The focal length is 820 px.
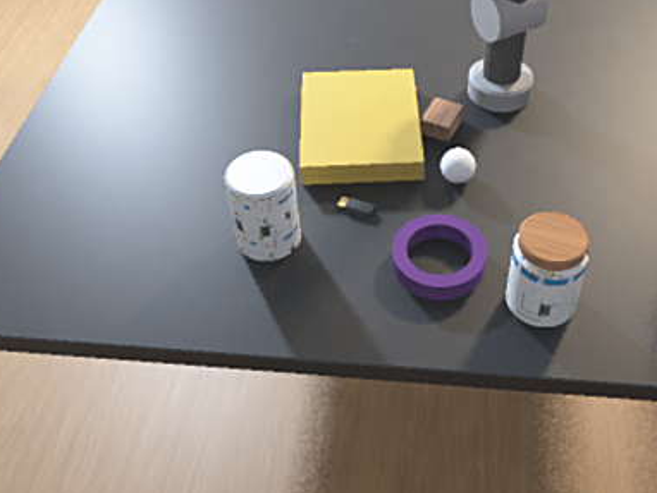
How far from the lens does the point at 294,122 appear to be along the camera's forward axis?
111.7 centimetres

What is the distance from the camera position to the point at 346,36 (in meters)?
1.244

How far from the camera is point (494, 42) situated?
1048mm

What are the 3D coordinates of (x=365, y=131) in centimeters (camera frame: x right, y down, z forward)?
(4.7, -14.8, 105.1)

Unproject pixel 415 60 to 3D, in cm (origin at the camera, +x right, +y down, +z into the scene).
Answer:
(12.7, -27.5, 119.6)

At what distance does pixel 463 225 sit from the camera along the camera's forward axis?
0.944m

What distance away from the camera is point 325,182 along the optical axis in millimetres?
1035

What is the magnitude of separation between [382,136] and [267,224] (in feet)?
0.730

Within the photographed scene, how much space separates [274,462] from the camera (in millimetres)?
1571

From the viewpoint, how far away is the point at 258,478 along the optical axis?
5.097 ft

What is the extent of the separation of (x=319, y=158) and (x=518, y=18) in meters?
0.308

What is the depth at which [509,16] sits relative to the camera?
996mm

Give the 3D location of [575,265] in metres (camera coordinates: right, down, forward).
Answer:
(0.245, 0.019, 0.801)

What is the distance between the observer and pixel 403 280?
915mm
